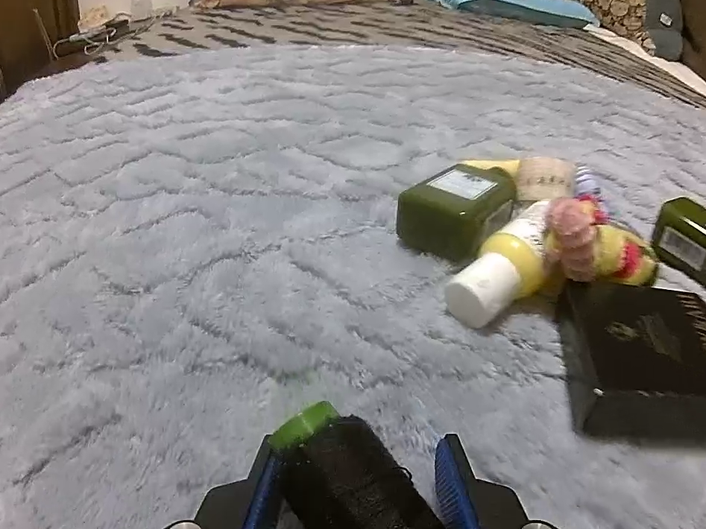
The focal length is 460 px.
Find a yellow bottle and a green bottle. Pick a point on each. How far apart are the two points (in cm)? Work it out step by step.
Yellow bottle: pixel (509, 267), depth ≈ 17.9 cm
Green bottle: pixel (446, 214), depth ≈ 19.9 cm
Difference across the image ≈ 3.5 cm
Depth difference = 19.9 − 17.9 = 2.0 cm
Straight-line distance = √(difference across the image² + depth difference²) = √(3.5² + 2.0²) = 4.0 cm
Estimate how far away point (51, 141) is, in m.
0.32
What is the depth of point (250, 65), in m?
0.46
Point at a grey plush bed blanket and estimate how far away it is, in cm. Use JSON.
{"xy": [65, 331], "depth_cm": 16.4}
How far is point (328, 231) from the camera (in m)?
0.22
